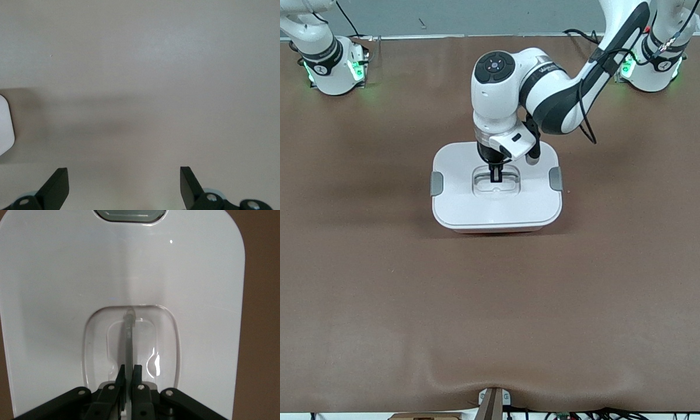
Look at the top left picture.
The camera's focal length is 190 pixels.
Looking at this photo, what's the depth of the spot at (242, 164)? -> Around 640mm.
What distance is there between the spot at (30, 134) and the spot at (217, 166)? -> Around 642mm.
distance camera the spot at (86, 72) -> Around 587mm.
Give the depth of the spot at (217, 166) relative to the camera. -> Around 643mm.
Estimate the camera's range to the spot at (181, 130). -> Around 620mm.
